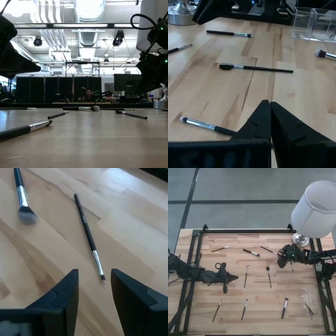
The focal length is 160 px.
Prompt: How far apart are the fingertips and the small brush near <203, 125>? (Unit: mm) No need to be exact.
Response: 133

